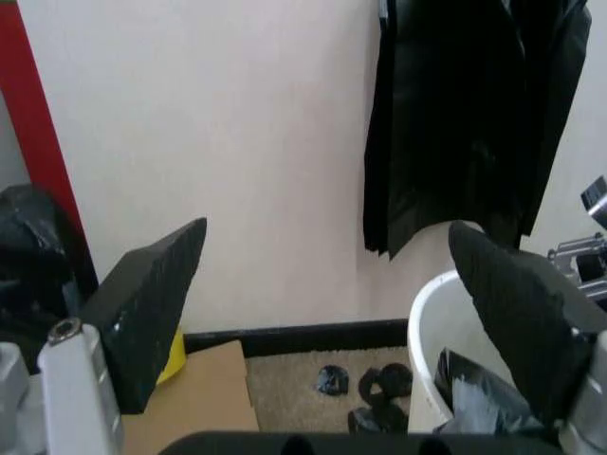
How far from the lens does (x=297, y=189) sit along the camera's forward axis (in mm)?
510

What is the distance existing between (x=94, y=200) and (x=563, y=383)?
58.0 cm

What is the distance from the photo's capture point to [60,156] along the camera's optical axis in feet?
1.895

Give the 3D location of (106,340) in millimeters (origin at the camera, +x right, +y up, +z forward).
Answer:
(-45, -19, 70)

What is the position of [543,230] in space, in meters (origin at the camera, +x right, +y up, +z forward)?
(0.449, -0.001, 0.573)

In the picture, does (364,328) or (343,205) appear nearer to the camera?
(343,205)

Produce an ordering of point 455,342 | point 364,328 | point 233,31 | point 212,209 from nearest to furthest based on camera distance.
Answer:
point 455,342 < point 233,31 < point 212,209 < point 364,328

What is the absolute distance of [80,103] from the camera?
43.8cm

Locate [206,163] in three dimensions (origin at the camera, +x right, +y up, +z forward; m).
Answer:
(-0.153, 0.078, 0.483)

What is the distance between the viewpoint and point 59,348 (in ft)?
0.208

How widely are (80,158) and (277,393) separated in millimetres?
439

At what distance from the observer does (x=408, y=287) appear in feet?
1.978

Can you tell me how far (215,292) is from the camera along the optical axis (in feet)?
1.861

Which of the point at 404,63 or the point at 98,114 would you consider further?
the point at 98,114

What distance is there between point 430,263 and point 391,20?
35.2 cm

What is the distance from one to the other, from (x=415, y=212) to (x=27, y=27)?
58.0cm

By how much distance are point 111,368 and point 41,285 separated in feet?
2.190

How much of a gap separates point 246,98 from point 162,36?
0.126 metres

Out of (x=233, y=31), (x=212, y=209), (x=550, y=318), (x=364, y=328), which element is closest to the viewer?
(x=550, y=318)

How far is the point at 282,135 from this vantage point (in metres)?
0.477

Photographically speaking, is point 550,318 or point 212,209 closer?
point 550,318

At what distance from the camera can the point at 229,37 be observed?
42.5cm

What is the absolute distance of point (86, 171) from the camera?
473 millimetres
